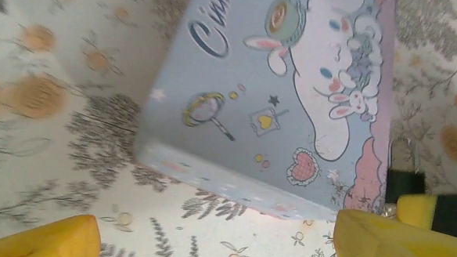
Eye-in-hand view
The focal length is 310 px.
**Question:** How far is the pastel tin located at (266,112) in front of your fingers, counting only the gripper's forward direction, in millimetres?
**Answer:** 62

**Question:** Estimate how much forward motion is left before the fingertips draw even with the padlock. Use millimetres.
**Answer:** 119

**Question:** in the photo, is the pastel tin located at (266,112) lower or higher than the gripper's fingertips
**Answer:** higher

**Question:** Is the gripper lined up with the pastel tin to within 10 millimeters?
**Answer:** no

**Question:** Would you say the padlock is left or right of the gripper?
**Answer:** right

